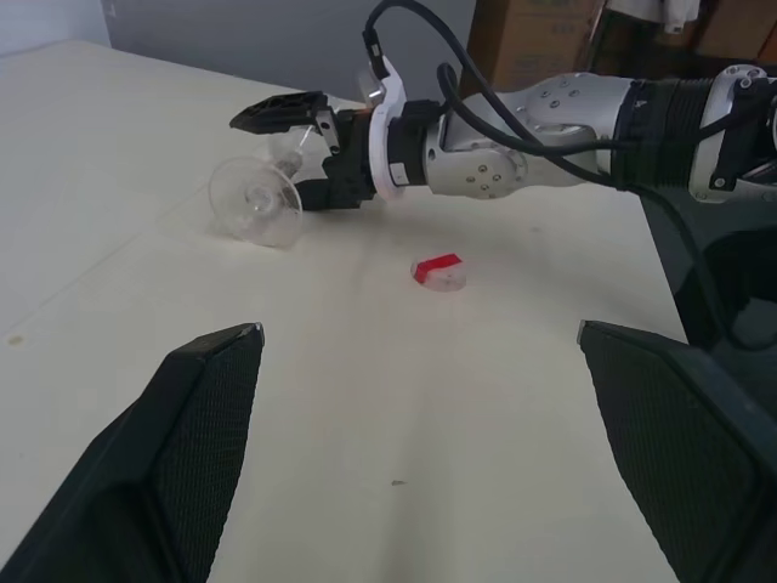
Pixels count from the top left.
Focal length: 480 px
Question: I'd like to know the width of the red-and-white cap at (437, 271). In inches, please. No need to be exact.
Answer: approximately 1 in

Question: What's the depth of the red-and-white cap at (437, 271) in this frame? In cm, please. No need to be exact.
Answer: approximately 33 cm

